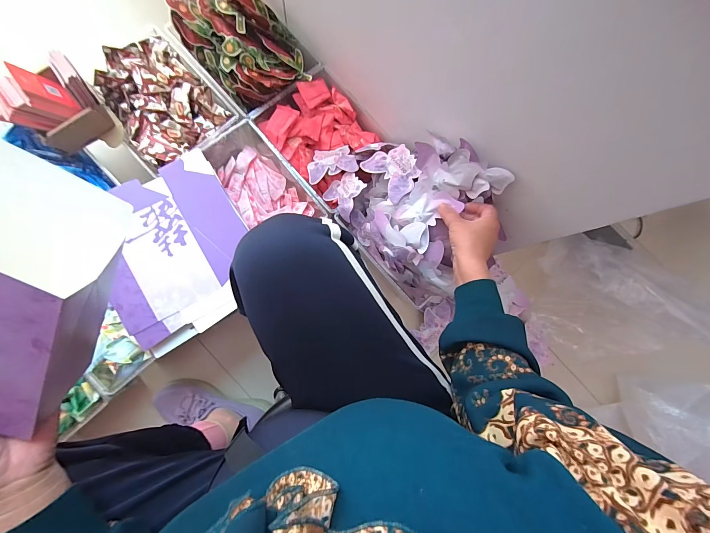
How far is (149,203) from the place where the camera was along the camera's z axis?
1.663ft

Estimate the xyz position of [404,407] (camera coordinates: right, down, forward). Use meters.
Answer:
(0.040, 0.116, 0.255)

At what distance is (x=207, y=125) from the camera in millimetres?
640

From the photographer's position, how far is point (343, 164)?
1.978ft

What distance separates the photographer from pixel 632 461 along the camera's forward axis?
0.18 meters

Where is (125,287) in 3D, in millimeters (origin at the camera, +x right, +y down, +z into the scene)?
(-352, 32, 476)

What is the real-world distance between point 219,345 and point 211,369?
0.06 m

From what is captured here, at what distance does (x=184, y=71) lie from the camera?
23.81 inches

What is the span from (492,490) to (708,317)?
1.868ft

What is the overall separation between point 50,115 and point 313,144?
0.44 meters

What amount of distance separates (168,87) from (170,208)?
0.27 meters

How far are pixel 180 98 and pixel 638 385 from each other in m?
1.17

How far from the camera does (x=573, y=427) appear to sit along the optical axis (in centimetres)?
22.4

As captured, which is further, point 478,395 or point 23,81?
point 23,81

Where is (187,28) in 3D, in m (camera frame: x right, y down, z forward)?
(-0.312, -0.445, 0.579)

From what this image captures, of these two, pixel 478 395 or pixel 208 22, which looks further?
pixel 208 22

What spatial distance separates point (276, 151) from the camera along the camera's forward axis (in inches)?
24.18

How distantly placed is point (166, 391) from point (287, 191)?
0.48 m

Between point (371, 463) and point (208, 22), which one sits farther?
point (208, 22)

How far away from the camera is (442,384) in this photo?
395 millimetres

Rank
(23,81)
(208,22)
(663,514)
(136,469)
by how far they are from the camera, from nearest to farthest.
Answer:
(663,514) → (136,469) → (23,81) → (208,22)

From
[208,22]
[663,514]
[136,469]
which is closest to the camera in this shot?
[663,514]

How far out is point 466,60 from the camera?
671 mm
